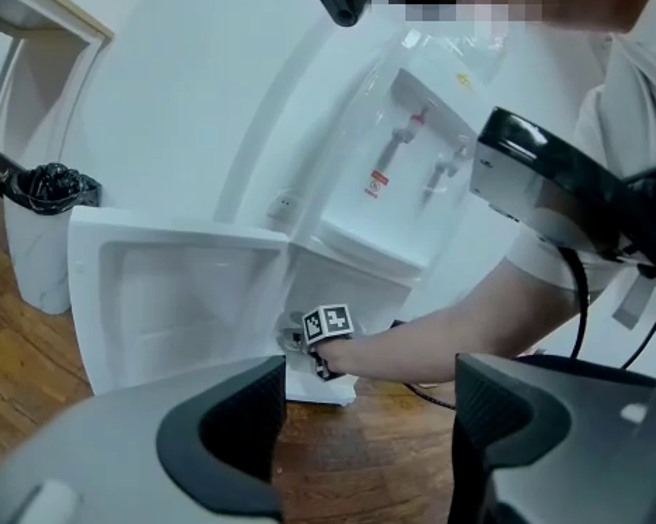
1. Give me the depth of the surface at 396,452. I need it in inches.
16.7
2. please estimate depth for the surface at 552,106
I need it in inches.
26.2
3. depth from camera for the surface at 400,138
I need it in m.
0.324
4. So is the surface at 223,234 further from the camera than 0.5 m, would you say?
no
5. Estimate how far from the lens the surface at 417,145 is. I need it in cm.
33.3
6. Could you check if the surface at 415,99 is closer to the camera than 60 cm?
yes
